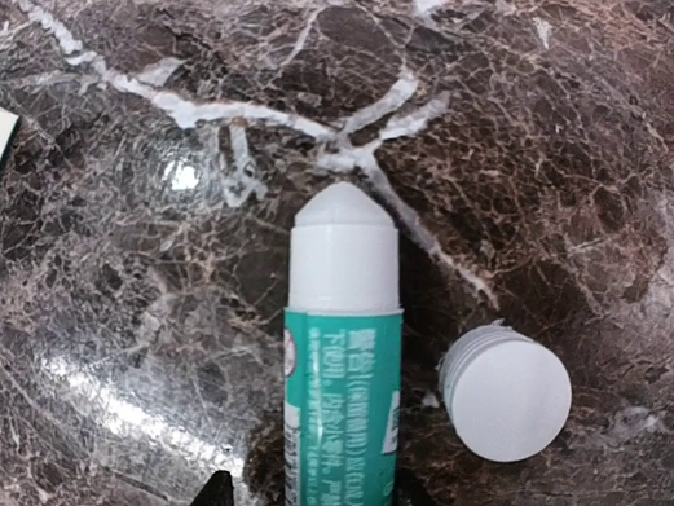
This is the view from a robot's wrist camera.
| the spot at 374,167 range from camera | 10.0 cm |
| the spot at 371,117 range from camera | 10.1 cm |
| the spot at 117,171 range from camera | 10.8 cm |
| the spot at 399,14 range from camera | 10.1 cm |
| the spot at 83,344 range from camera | 10.7 cm |
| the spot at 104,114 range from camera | 11.0 cm |
